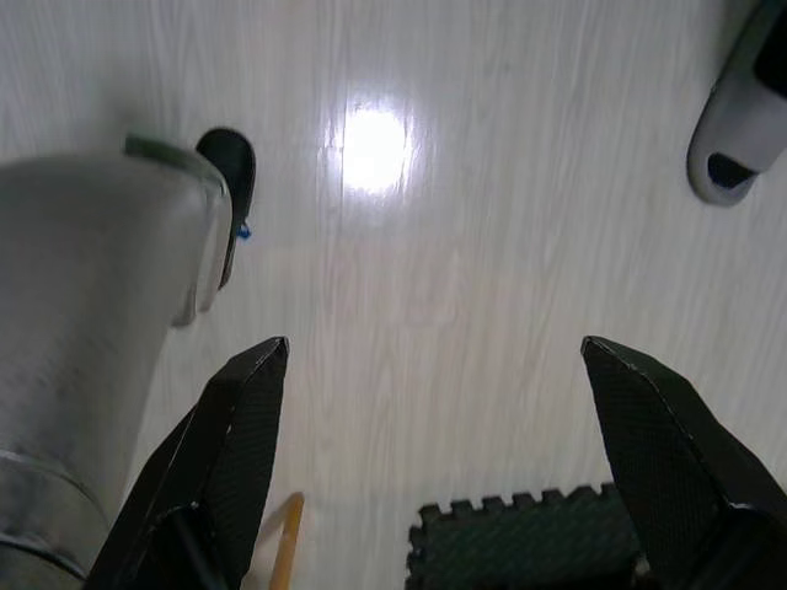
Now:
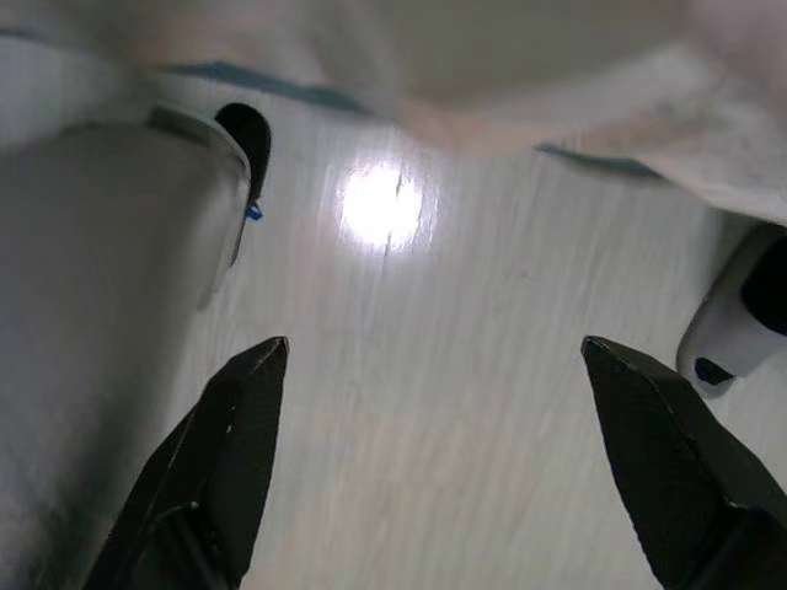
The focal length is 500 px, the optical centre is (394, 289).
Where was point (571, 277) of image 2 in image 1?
[561, 68]
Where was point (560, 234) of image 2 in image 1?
[544, 15]
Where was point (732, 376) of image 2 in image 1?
[752, 173]
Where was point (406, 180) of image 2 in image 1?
out of view
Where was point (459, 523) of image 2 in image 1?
[466, 371]
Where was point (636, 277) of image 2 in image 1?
[634, 65]
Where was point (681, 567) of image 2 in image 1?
on the gripper
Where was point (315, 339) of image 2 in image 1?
[286, 158]
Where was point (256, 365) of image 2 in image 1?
on the gripper
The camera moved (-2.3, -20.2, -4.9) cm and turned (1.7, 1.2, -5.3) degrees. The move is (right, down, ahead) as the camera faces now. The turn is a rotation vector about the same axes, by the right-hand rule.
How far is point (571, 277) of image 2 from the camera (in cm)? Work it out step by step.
Match in image 1: (561, 68)
Lens distortion: small
Corrected for the turn = (561, 68) rotated by (-1.7, -1.2, 5.3) degrees = (566, 102)
Shift in y = 102 - 277 = -175 px
Pixels from centre = 102 - 289 = -187 px
Depth = (focal length * move down - pixels from centre * move ahead) / shift = (500 * (-20.2) - (-187) * (-4.9)) / (-175) = (-10100 - 916.3) / (-175) = -11016.3 / (-175) = 63.0 cm
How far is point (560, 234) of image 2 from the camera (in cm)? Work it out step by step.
Match in image 1: (544, 15)
Lens distortion: small
Corrected for the turn = (544, 15) rotated by (-1.7, -1.2, 5.3) degrees = (554, 50)
Shift in y = 50 - 234 = -184 px
Pixels from centre = 50 - 289 = -239 px
Depth = (focal length * move down - pixels from centre * move ahead) / shift = (500 * (-20.2) - (-239) * (-4.9)) / (-184) = (-10100 - 1171.1) / (-184) = -11271.1 / (-184) = 61.3 cm
